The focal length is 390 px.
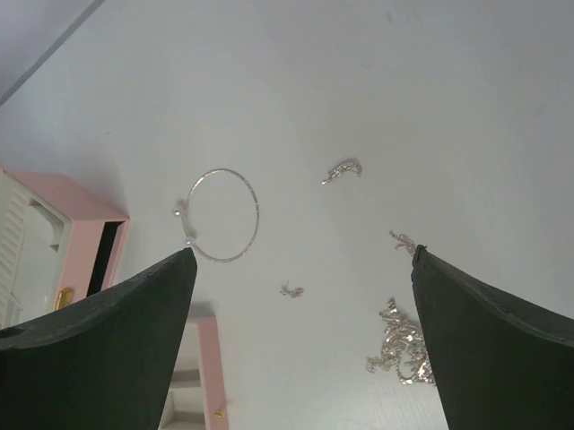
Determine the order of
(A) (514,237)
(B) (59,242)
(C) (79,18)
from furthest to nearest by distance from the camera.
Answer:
(C) (79,18), (B) (59,242), (A) (514,237)

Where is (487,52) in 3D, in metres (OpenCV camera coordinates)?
(0.165, -0.134, 0.307)

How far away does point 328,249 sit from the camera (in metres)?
0.386

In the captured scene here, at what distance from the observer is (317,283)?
39.2 centimetres

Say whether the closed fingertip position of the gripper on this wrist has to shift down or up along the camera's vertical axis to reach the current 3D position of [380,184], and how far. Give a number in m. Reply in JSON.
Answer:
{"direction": "up", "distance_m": 0.045}

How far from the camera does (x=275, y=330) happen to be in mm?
420

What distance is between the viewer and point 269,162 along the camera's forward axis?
1.376 feet

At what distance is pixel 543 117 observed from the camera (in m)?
0.288

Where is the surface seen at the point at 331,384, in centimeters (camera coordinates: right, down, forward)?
(4.5, 17.1, 38.7)

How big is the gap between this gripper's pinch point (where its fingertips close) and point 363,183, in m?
0.231

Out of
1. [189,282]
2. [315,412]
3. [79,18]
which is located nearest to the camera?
[189,282]

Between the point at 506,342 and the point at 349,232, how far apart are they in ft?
0.972

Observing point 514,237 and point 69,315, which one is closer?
point 69,315

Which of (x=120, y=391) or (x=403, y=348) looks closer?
(x=120, y=391)

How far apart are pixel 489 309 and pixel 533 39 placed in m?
0.297

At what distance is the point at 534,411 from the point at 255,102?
402 mm

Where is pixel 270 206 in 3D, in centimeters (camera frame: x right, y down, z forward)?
(-1.7, -0.9, 42.1)

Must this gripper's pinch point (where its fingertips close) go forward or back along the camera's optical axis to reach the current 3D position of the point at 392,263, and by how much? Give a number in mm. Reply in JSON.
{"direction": "forward", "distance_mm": 203}

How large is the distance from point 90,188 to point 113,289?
0.542m

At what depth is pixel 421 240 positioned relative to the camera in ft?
1.112

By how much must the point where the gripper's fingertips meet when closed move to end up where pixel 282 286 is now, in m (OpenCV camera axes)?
(-0.010, 0.059, 0.265)

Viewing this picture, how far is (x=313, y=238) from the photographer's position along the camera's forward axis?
394 millimetres

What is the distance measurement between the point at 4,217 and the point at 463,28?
2.060ft

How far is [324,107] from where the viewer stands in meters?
0.385

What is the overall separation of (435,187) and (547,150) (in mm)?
88

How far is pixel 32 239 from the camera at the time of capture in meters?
0.527

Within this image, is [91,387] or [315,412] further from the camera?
[315,412]
